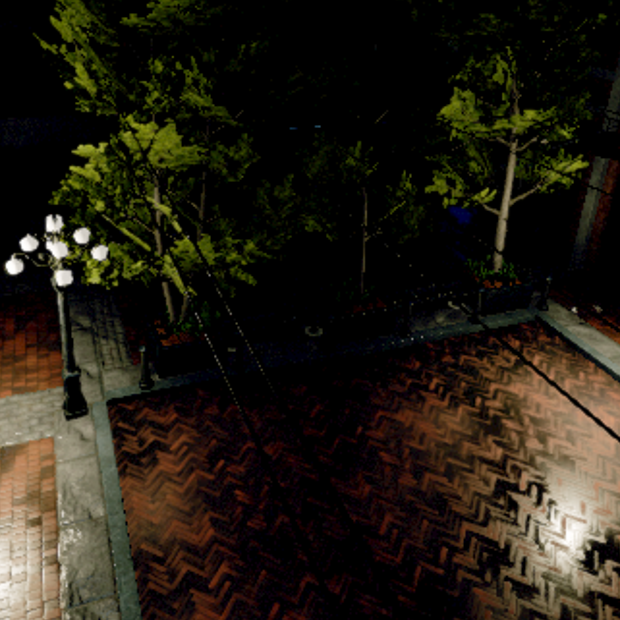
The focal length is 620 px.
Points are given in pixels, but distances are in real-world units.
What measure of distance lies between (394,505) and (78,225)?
21.8 feet

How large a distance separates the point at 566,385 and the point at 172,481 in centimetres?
777

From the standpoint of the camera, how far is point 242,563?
29.5 ft

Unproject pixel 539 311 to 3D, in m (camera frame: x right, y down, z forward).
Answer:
(5.28, -0.08, 14.86)

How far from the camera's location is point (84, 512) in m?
9.27

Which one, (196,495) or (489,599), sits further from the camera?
(196,495)

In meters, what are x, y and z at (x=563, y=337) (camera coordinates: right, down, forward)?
(5.48, 0.46, 14.13)

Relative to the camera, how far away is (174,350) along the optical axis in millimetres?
11583

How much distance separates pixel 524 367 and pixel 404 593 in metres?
5.95

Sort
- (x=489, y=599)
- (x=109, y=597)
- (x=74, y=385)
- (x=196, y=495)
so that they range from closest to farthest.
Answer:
1. (x=109, y=597)
2. (x=489, y=599)
3. (x=196, y=495)
4. (x=74, y=385)

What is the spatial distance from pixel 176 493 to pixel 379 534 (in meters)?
3.06

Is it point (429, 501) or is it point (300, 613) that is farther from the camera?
point (429, 501)

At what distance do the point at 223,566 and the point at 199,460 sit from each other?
1.94 metres

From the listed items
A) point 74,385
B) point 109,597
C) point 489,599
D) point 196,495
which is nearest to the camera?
point 109,597

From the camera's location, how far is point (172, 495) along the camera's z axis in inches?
387

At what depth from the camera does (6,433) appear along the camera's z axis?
10.4 metres

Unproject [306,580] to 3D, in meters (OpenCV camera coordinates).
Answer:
(-0.09, 3.46, 8.86)

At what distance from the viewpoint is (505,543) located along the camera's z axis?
961 centimetres

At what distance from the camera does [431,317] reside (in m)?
14.4

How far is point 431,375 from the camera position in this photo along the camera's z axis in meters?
12.8

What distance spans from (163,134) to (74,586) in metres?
6.07

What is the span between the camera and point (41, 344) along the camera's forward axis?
1256cm
